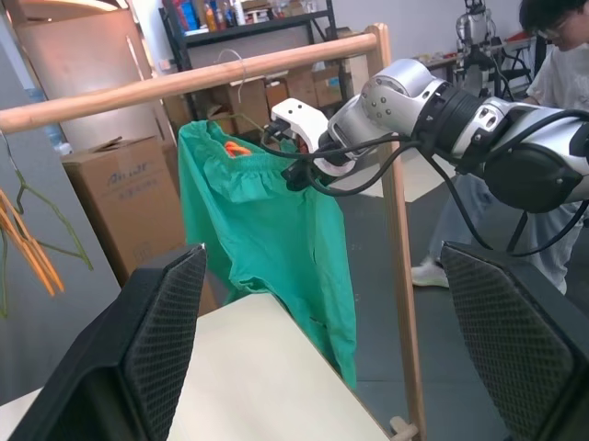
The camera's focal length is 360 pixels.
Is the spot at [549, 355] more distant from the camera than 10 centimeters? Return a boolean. False
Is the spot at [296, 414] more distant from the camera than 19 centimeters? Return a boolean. True
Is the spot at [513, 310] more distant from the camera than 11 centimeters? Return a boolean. False
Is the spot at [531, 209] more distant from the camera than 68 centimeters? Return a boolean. False
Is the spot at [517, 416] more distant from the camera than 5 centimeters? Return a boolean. True
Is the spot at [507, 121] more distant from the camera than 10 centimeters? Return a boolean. True
